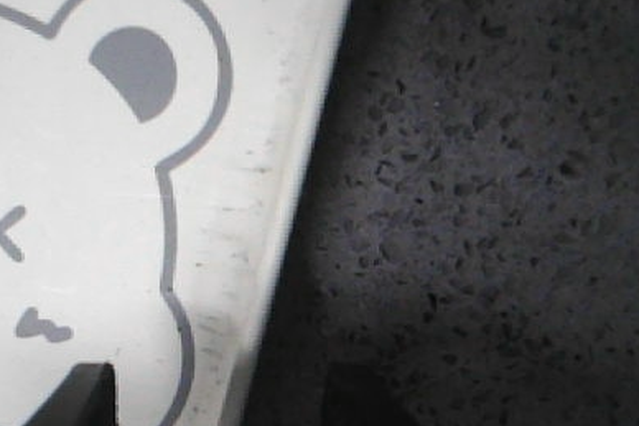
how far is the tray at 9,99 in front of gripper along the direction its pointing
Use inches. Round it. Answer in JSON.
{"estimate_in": 2}
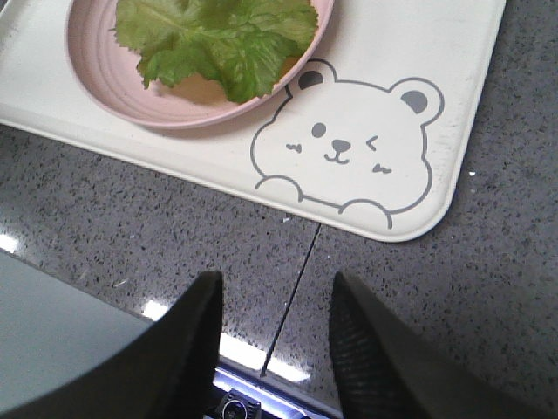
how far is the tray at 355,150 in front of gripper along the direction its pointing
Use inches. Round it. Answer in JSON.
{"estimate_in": 6}
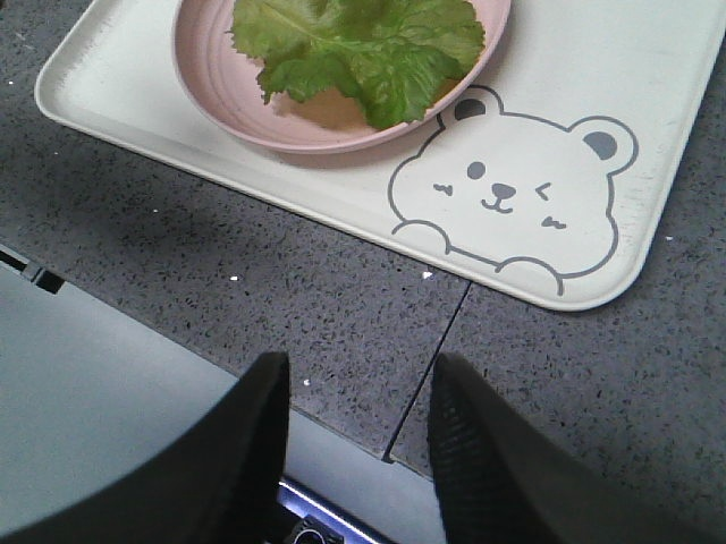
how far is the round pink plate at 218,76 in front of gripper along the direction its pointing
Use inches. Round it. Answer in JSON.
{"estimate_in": 10}
